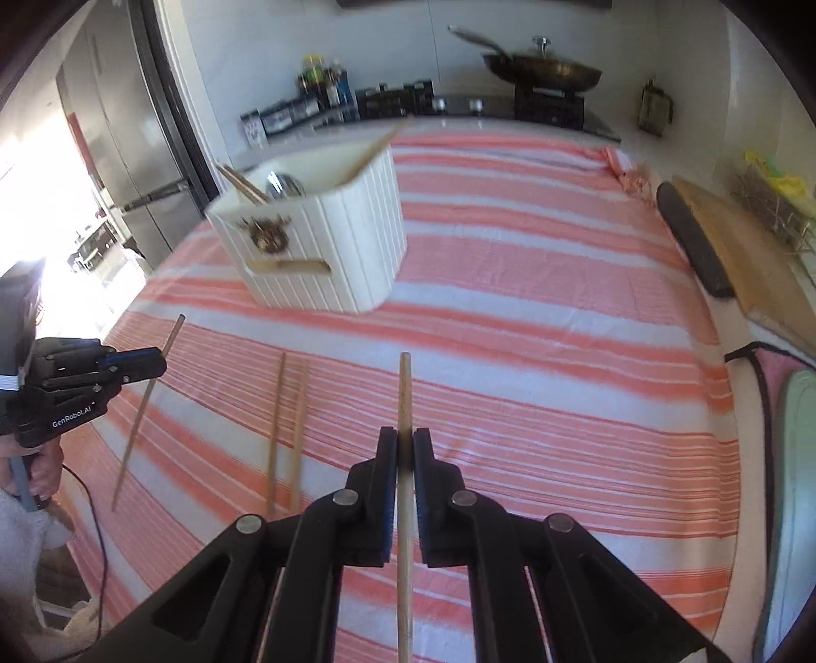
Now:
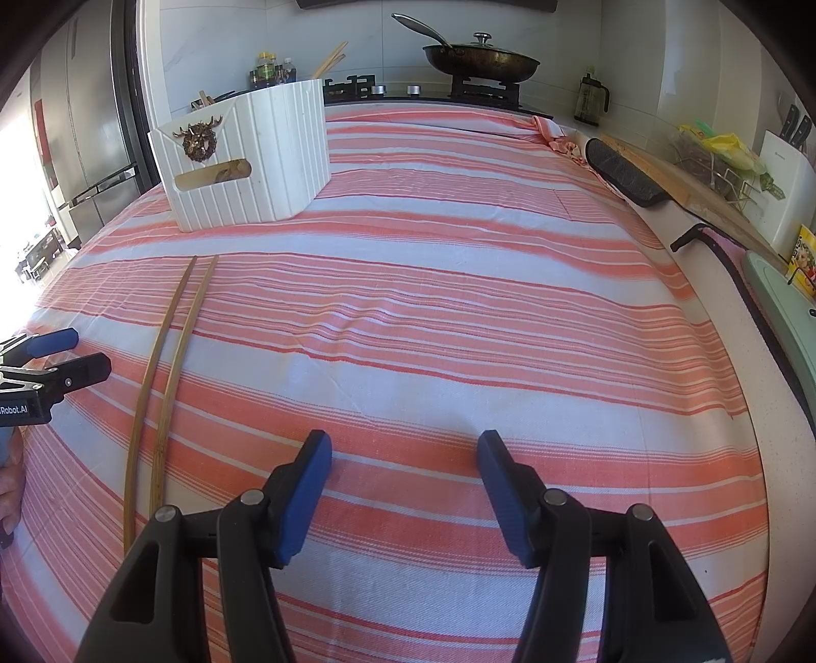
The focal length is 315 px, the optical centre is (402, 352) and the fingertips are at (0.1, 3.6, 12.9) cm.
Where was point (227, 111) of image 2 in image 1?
[296, 212]
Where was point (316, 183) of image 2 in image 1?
[395, 266]
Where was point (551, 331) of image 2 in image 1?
[597, 472]
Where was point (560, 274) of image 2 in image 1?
[617, 405]
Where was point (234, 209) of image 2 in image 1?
[314, 297]
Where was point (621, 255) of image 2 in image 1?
[677, 371]
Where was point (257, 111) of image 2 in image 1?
[331, 217]
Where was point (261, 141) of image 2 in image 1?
[338, 246]
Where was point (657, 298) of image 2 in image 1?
[696, 424]
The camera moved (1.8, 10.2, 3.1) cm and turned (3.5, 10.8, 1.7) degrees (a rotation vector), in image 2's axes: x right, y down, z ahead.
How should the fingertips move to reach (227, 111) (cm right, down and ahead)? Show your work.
Match in image 1: (296, 212)
Lens distortion: too large to triangulate
Estimated depth ~ 16.2 cm
Right of the camera ~ -13.7 cm
Down from the camera ~ -19.0 cm
Offset = (right, down, depth) - fingertips = (-13.7, -19.0, 16.2) - (0.1, 3.6, 12.9) = (-13.8, -22.6, 3.3) cm
Between the fingers? no
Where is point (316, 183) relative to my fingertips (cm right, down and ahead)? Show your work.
Match in image 1: (395, 266)
Lens distortion: too large to triangulate
Estimated depth ~ 27.4 cm
Right of the camera ~ -8.6 cm
Down from the camera ~ -17.0 cm
Offset = (right, down, depth) - fingertips = (-8.6, -17.0, 27.4) - (0.1, 3.6, 12.9) = (-8.7, -20.6, 14.5) cm
Between the fingers? no
